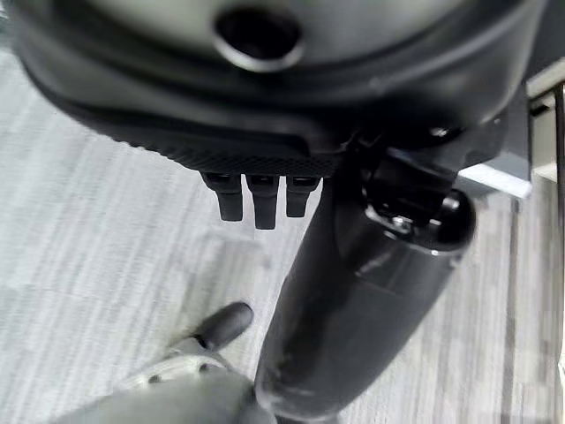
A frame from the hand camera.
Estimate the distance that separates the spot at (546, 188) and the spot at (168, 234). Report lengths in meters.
Roughly 1.189 meters.
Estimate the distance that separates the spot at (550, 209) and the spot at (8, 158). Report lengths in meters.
Roughly 1.496 meters.
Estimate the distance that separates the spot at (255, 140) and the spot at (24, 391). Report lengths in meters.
Roughly 0.753 meters.
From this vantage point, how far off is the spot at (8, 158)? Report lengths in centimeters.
Roughly 54.2 centimeters.
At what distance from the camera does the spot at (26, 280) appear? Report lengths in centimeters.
51.8 centimeters from the camera.
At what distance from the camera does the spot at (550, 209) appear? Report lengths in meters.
Roughly 0.898 meters.
